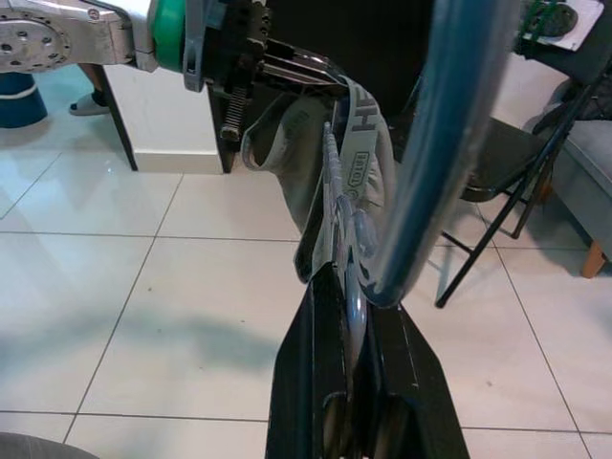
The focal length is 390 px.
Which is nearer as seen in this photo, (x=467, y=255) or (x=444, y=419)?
(x=444, y=419)

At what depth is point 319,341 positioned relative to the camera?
0.227ft

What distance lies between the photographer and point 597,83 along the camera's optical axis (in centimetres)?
81.9

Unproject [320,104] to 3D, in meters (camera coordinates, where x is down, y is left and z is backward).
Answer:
(-0.078, -0.009, -0.249)

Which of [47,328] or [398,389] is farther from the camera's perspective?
[47,328]

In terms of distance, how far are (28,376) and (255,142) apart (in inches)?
36.97

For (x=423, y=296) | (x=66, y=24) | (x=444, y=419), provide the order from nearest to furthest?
(x=444, y=419), (x=66, y=24), (x=423, y=296)

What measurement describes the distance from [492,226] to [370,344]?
3.105ft

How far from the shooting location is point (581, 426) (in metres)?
0.785

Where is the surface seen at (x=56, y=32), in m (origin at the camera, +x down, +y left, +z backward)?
(-0.116, 0.150, -0.232)

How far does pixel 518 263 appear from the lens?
3.492 ft

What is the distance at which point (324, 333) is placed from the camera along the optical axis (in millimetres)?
71

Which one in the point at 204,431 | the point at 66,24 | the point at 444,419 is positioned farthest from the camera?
the point at 204,431

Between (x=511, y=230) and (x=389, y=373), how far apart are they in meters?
1.236

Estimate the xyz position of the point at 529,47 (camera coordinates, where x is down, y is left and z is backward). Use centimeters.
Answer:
(-40.1, -49.9, -87.0)

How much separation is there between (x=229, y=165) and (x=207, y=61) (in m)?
1.132

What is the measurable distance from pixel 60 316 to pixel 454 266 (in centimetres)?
103.6

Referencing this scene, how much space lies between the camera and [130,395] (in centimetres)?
85.5

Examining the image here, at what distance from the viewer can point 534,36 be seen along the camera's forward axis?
0.856 m

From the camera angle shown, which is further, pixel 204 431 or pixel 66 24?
pixel 204 431

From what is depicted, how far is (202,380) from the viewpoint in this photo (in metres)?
0.869

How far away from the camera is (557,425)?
792 mm

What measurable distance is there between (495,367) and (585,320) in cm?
26.7
